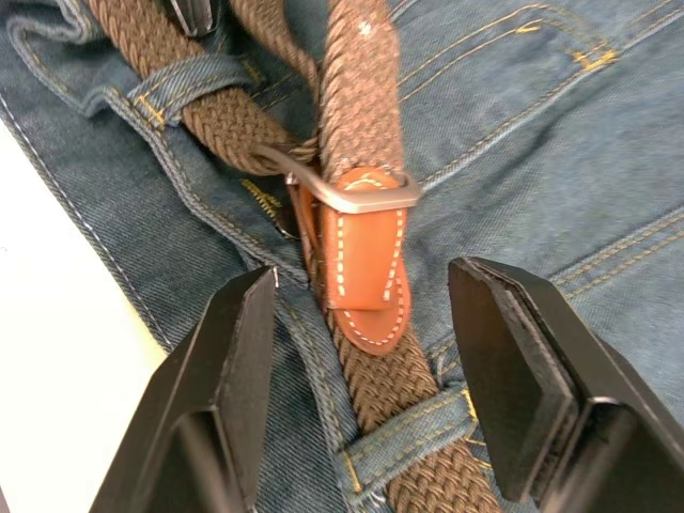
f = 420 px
farther from camera (the spot at pixel <573, 104> vs the buckle seen at <358, 197>): the spot at pixel <573, 104>
the spot at pixel <519, 253> depth value: 160 millimeters
camera depth of the spot at pixel <379, 366>: 119 millimeters
